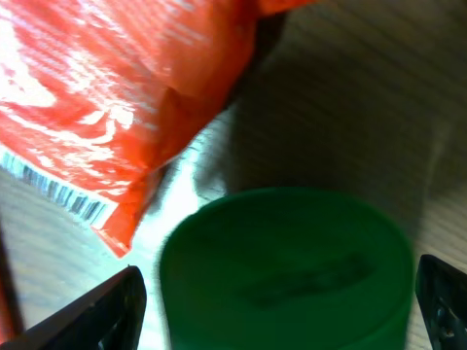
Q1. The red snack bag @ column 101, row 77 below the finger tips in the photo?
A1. No.

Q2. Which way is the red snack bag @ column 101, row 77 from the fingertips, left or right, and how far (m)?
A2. 0.036m to the left.

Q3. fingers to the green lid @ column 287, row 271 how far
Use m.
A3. 0.008m.

